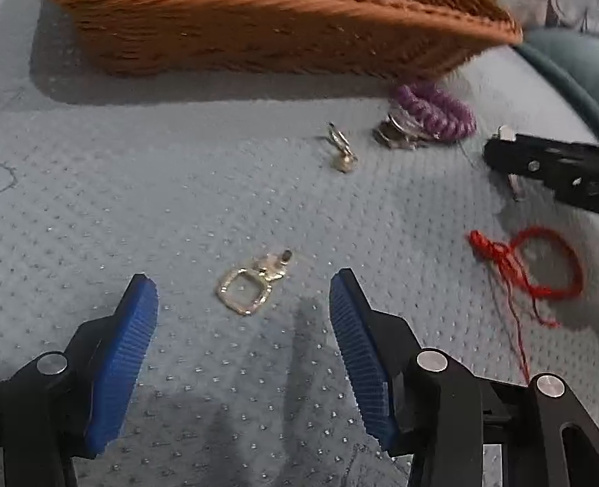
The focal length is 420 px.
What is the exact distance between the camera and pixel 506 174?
22.6cm

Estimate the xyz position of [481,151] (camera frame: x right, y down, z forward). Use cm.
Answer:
(11.2, -5.1, 23.3)

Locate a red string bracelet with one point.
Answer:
(536,267)

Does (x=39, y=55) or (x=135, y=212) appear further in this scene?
(x=39, y=55)

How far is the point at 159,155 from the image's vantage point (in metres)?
0.161

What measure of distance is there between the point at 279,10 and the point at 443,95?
0.135m

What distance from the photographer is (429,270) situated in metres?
0.167

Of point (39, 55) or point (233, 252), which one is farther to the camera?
point (39, 55)

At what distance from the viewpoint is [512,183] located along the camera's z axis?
0.724 feet

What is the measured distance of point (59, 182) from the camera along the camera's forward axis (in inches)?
5.45

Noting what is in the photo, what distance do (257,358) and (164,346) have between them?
28 millimetres

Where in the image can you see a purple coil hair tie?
(437, 109)

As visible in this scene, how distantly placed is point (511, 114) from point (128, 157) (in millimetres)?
275

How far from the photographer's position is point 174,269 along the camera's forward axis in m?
0.135

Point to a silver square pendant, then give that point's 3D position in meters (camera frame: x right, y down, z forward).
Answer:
(251, 284), at (-0.016, 0.014, 0.141)

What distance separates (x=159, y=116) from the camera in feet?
0.567

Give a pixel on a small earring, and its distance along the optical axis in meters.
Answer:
[341, 146], 0.193 meters

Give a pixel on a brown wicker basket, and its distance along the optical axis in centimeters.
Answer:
(248, 29), 17.0 centimeters

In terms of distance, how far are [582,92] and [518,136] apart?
11.17 inches

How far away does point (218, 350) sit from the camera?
0.125 m

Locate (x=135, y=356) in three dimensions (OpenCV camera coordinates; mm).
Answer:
(-38, 29, 93)

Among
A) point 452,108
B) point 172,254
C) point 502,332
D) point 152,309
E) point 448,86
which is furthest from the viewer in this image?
point 448,86
